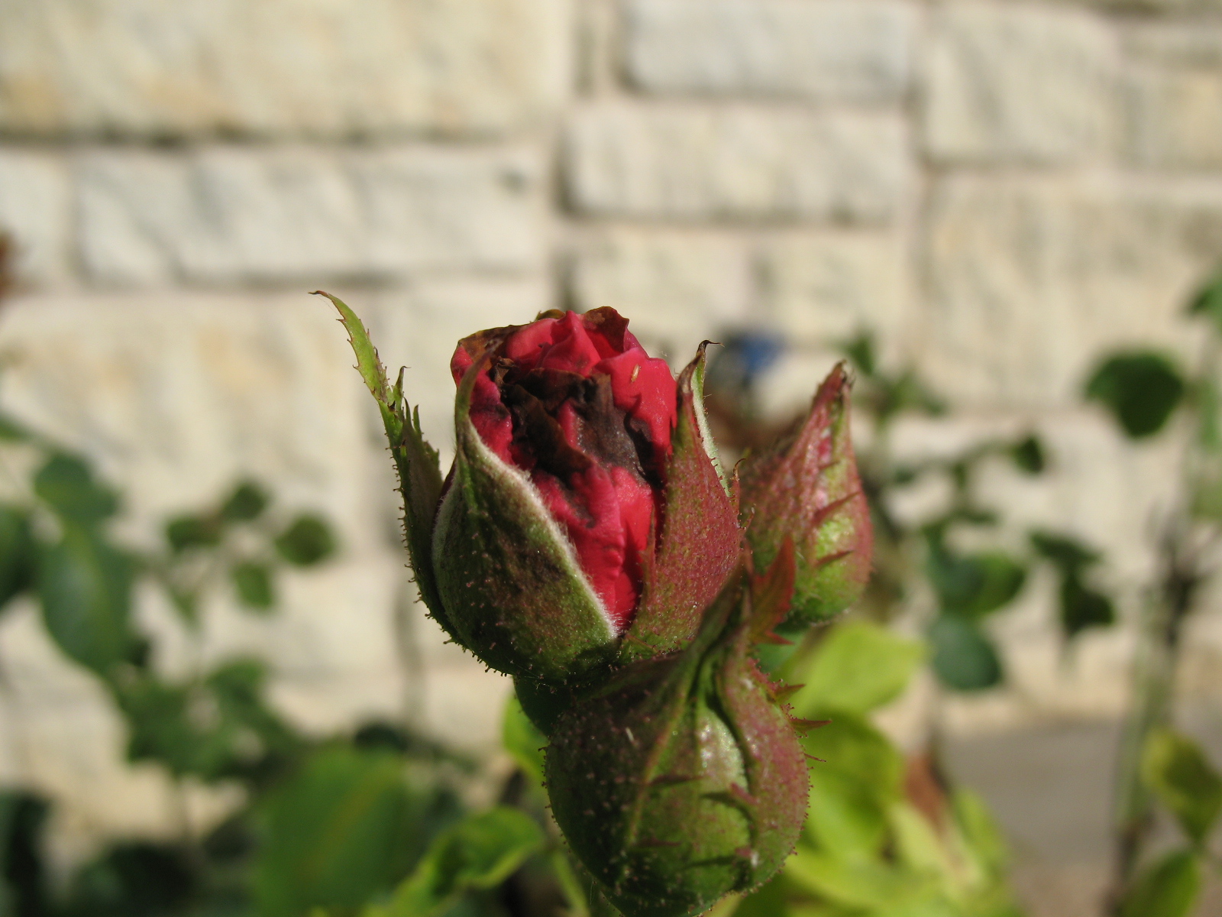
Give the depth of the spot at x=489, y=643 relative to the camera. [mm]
108 millimeters

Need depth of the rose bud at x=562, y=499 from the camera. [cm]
10.6 centimeters

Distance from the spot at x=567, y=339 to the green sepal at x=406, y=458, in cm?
1.7 centimeters

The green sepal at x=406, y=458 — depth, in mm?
110 millimeters

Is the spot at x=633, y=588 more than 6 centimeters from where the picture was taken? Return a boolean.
true

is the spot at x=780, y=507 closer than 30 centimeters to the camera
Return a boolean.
true

